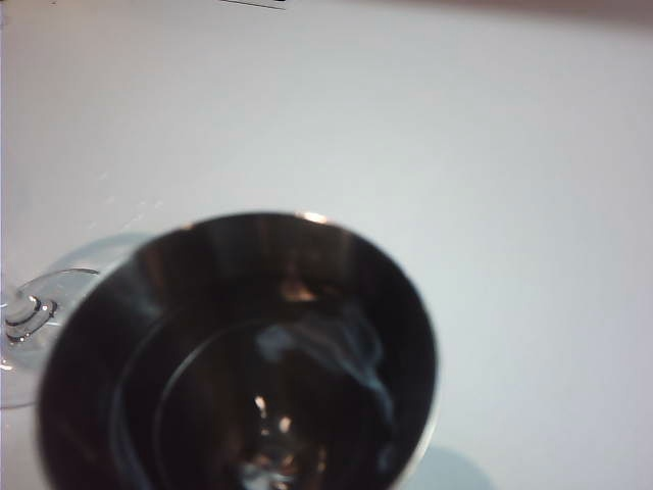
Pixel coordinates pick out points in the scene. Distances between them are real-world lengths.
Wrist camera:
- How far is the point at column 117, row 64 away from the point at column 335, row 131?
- Roughly 24.6 cm
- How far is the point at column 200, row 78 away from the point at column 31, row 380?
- Roughly 27.3 cm
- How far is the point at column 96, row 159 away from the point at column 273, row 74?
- Roughly 15.0 cm
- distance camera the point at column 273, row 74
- Roughly 37.6 cm
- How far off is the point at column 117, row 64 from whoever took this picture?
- Roughly 42.7 cm
